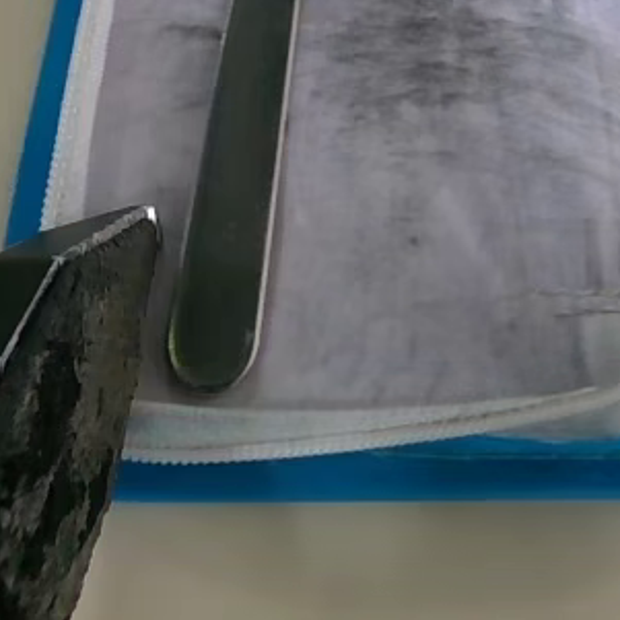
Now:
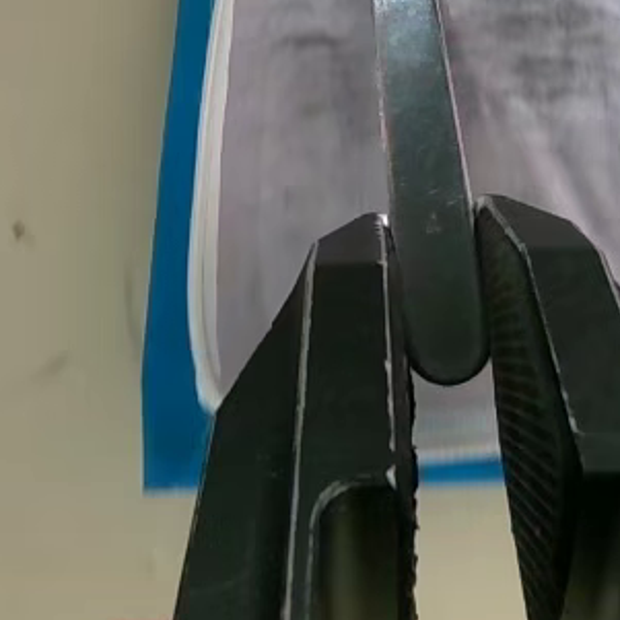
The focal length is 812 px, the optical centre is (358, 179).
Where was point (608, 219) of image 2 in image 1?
[500, 226]
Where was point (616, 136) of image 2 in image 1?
[517, 136]
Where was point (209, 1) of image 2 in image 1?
out of view
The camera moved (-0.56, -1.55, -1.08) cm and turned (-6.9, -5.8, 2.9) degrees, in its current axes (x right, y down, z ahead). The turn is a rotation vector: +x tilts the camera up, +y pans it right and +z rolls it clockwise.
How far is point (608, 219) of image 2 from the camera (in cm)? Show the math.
Match in image 1: (500, 226)
Lens distortion: small
With the camera's turn undone = (500, 226) rotated by (6.9, 5.8, -2.9) degrees = (587, 118)
Shift in y = 118 - 219 = -101 px
Pixels from centre = 118 - 179 = -61 px
Depth = (focal length × move down - pixels from centre × move ahead) / shift = (812 × (-1.55) - (-61) × (-1.08)) / (-101) = (-1258.6 - 65.88) / (-101) = -1324.48 / (-101) = 13.1 cm
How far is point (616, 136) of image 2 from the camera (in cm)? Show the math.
Match in image 1: (517, 136)
Lens distortion: small
With the camera's turn undone = (517, 136) rotated by (6.9, 5.8, -2.9) degrees = (602, 24)
Shift in y = 24 - 136 = -112 px
Pixels from centre = 24 - 179 = -155 px
Depth = (focal length × move down - pixels from centre × move ahead) / shift = (812 × (-1.55) - (-155) × (-1.08)) / (-112) = (-1258.6 - 167.4) / (-112) = -1426 / (-112) = 12.7 cm
